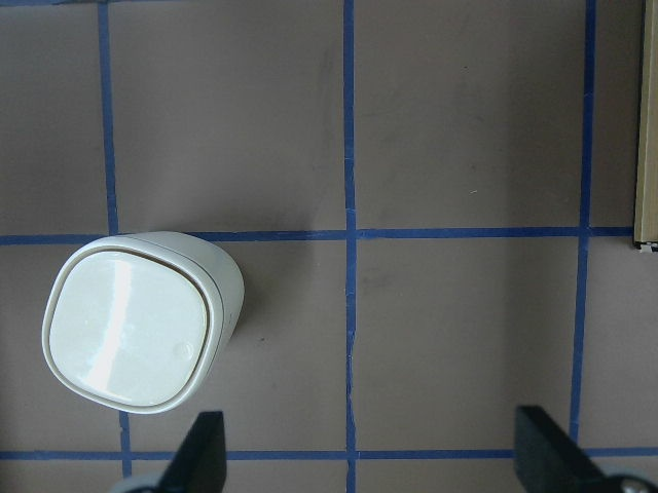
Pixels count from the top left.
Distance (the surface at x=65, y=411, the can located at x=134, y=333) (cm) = 24
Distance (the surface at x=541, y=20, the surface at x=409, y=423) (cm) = 43
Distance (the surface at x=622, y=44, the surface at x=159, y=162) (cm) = 47
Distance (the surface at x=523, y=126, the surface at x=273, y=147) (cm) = 25
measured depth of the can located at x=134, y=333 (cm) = 36
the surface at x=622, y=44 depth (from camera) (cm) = 46
